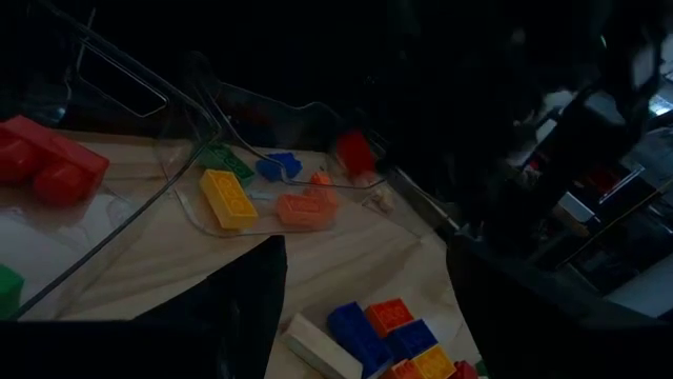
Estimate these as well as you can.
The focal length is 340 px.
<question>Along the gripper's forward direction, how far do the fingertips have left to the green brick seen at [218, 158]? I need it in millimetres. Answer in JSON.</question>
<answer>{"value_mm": 298}</answer>
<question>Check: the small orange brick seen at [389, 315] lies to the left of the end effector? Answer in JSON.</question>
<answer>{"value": false}</answer>
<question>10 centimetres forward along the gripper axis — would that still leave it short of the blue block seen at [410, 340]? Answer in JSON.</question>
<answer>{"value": true}</answer>
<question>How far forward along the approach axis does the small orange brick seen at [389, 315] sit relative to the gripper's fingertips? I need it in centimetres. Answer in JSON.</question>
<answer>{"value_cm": 20.9}</answer>
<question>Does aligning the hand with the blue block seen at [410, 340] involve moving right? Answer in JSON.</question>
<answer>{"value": true}</answer>
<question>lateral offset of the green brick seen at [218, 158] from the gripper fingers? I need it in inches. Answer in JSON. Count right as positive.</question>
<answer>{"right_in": -6.1}</answer>
